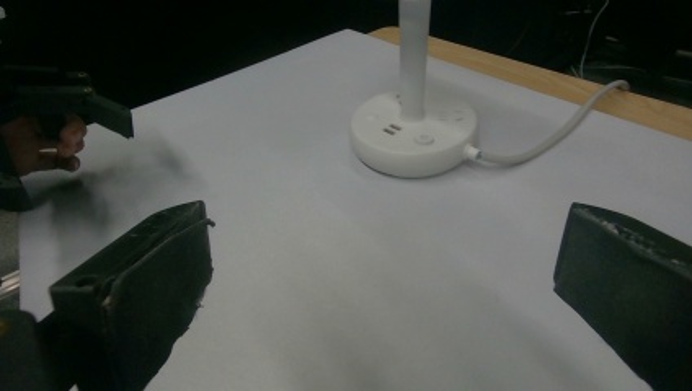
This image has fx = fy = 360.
<question>Let me know the depth of the spot at (103, 215). Answer in a sentence.</question>
<answer>Looking through the camera, the spot at (103, 215) is about 31.8 cm away.</answer>
<question>Tell me the distance from the camera to the spot at (270, 95). Answer in a sentence.</question>
<answer>The spot at (270, 95) sits 45.8 cm from the camera.</answer>
<question>Work out how far the spot at (410, 258) is from the spot at (565, 82). Answer in a sentence.</question>
<answer>In the real scene, the spot at (410, 258) and the spot at (565, 82) are separated by 35.1 cm, point to point.</answer>
<question>Compute the depth of the spot at (593, 18) in camera coordinates. Answer in a sentence.</question>
<answer>Relative to the camera, the spot at (593, 18) sits at a depth of 151.8 cm.</answer>
<question>From the camera, how far is the spot at (565, 82)? Answer in a sentence.</question>
<answer>From the viewpoint of this photo, the spot at (565, 82) is 43.8 cm away.</answer>
